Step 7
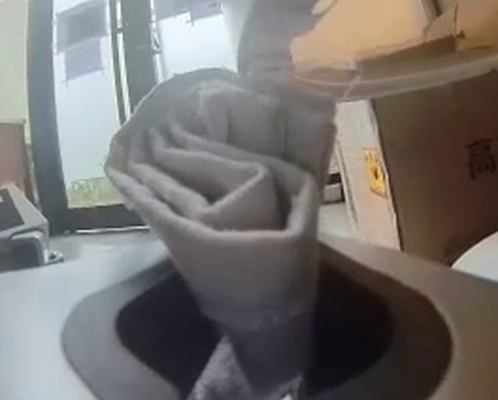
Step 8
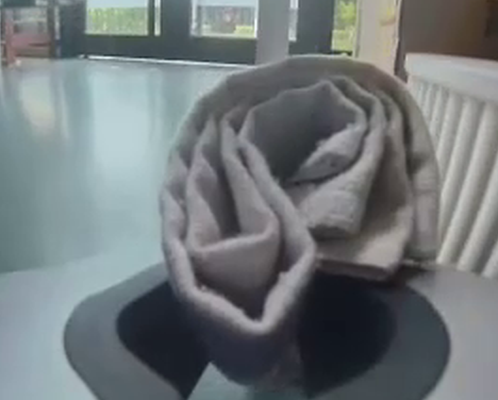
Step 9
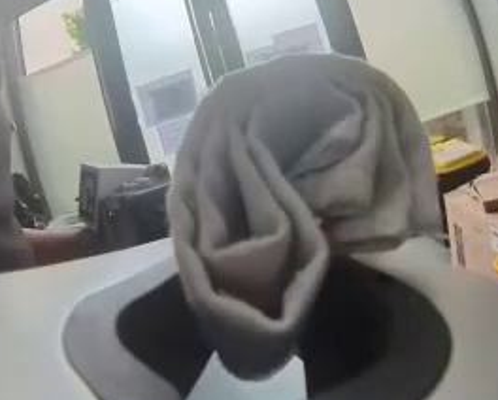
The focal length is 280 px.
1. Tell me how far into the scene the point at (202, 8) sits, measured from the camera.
~1.55 m
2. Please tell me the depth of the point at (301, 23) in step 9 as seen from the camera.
~1.55 m
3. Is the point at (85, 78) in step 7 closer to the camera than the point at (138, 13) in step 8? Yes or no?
No
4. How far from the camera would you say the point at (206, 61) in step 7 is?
~1.45 m
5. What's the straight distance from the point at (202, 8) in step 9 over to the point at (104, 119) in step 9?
~1.08 m
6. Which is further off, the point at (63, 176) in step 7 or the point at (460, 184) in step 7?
The point at (63, 176) in step 7
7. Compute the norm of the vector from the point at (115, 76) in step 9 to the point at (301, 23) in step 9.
~1.34 m
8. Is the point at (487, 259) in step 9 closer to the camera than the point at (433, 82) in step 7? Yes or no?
No
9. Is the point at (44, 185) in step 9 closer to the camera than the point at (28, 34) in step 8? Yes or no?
No
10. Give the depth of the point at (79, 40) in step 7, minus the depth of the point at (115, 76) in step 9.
-0.23 m
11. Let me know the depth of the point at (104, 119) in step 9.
~1.94 m
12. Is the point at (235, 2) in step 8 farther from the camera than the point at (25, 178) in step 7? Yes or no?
No
